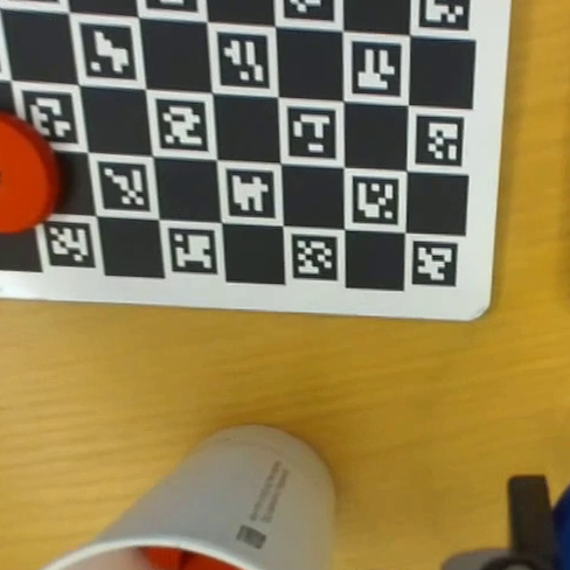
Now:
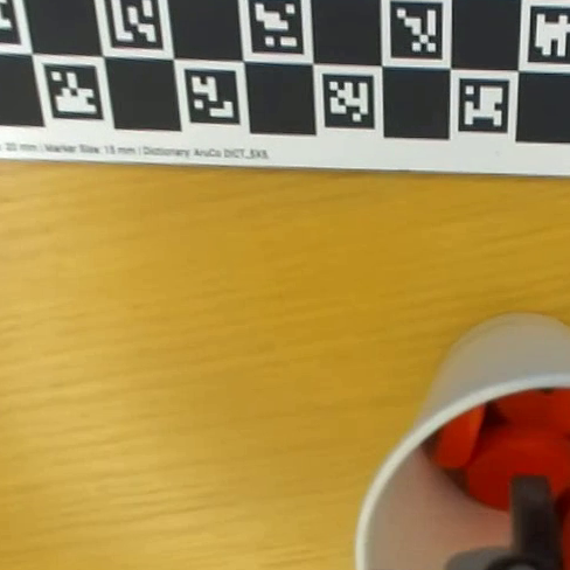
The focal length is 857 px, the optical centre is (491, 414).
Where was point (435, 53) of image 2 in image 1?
[143, 206]
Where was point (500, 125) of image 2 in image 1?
[210, 267]
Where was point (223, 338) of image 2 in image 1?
out of view
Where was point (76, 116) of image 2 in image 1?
out of view
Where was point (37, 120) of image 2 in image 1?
out of view
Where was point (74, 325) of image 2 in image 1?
out of view
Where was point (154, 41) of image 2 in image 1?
out of view
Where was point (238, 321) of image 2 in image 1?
out of view
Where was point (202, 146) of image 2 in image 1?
out of view
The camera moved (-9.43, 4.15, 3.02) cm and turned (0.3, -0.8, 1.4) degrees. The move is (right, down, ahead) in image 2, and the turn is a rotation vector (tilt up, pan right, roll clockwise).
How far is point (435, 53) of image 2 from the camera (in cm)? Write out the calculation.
Same point in image 1: (143, 206)
Lens distortion: small
Corrected for the turn = (143, 206) rotated by (-0.3, 0.8, -1.4) degrees = (152, 220)
Disparity in x = 152 − 435 = -283 px
Pixels from centre = 152 − 491 = -339 px
Depth = (focal length × move right − pixels from centre × move ahead) ÷ disparity = (857 × (-9.43) − (-339) × 3.02) ÷ (-283) = (-8081.51 − (-1023.78)) ÷ (-283) = -7057.73 ÷ (-283) = 24.9 cm
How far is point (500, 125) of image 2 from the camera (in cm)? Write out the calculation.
Same point in image 1: (210, 267)
Lens distortion: small
Corrected for the turn = (210, 267) rotated by (-0.3, 0.8, -1.4) degrees = (220, 279)
Disparity in x = 220 − 500 = -280 px
Pixels from centre = 220 − 491 = -271 px
Depth = (focal length × move right − pixels from centre × move ahead) ÷ disparity = (857 × (-9.43) − (-271) × 3.02) ÷ (-280) = (-8081.51 − (-818.42)) ÷ (-280) = -7263.09 ÷ (-280) = 25.9 cm
